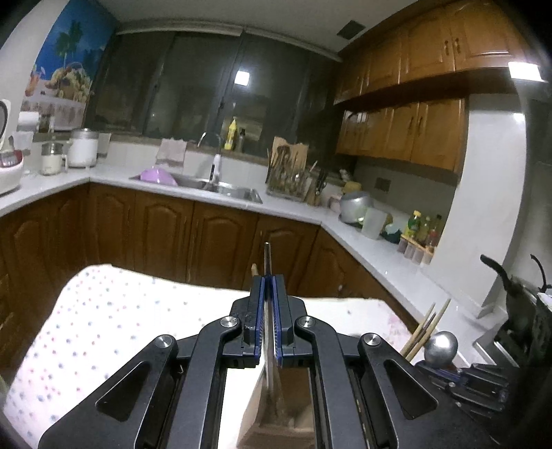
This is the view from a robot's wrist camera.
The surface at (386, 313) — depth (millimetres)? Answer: Close to 480 mm.
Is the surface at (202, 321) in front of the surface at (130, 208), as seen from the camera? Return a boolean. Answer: True
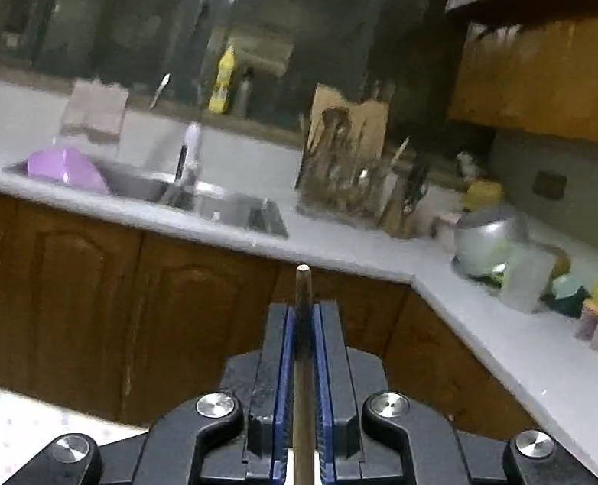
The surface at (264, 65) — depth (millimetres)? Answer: Close to 1698 mm.
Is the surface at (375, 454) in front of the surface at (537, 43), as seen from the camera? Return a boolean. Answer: True
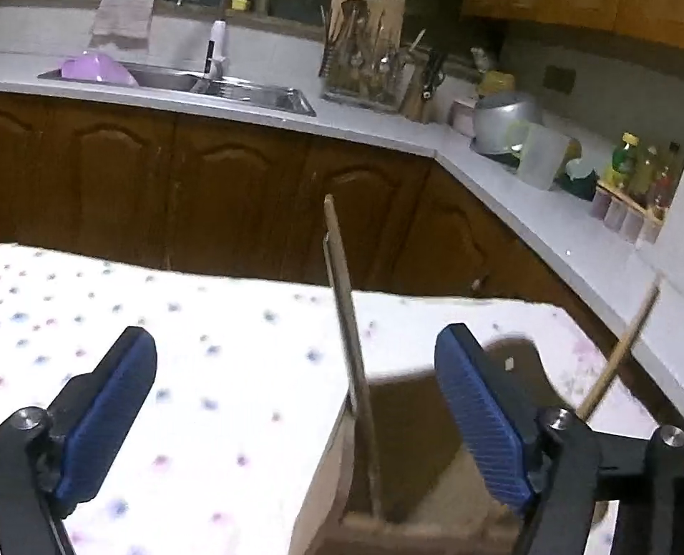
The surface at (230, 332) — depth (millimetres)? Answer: Close to 410 mm.
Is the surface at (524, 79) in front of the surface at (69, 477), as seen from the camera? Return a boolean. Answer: False
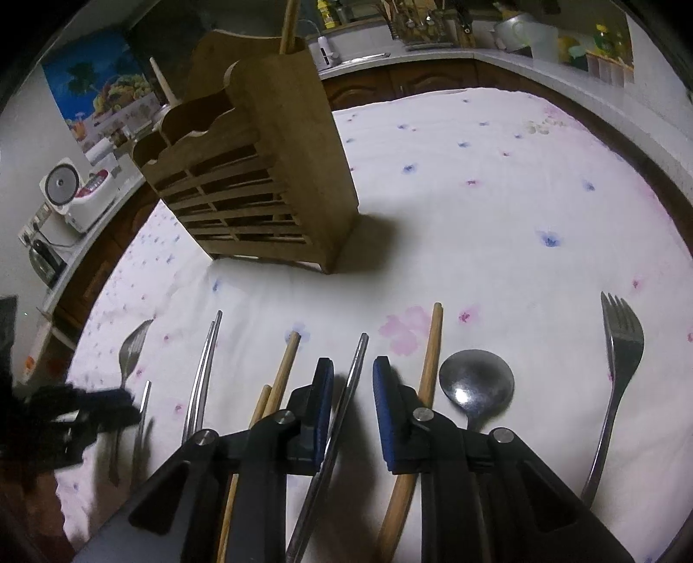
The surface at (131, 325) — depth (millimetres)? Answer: Close to 218 mm.
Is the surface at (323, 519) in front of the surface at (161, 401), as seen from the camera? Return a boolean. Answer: True
